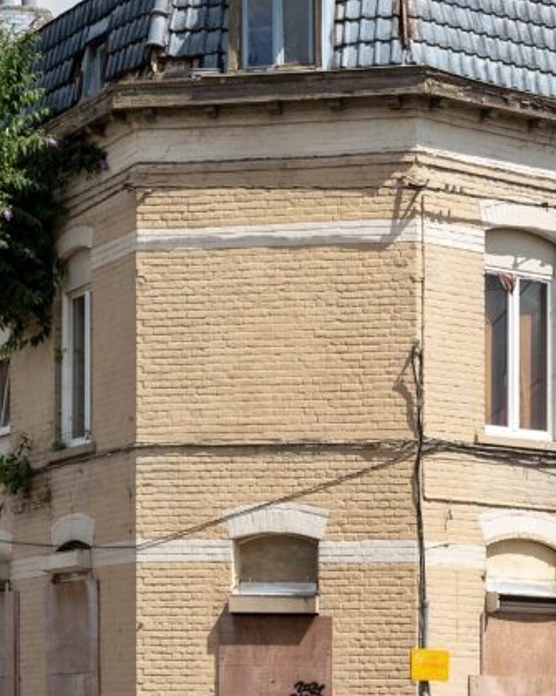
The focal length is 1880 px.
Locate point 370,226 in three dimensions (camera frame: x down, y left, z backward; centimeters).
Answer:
(-129, -99, -2009)

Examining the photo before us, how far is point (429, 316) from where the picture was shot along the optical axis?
2000 cm

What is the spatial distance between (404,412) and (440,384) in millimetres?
546

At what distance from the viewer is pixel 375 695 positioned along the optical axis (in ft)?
63.6

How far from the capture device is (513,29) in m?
21.4

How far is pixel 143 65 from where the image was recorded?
2098 centimetres

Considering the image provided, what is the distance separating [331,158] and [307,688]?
561cm

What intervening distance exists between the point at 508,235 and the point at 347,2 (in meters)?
3.14

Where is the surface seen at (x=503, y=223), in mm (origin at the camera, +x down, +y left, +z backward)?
(-1374, -2491, -20755)

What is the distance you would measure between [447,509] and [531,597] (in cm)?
147

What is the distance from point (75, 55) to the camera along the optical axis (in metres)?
22.8

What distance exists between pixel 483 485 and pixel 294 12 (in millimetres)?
5622

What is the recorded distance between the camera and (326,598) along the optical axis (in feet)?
64.5

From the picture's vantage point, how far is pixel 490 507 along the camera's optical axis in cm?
2022

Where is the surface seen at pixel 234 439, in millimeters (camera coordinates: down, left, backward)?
(973, 460, -20028)

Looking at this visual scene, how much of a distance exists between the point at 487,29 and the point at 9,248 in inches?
238

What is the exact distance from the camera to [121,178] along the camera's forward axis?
20.8 m

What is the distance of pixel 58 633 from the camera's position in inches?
850
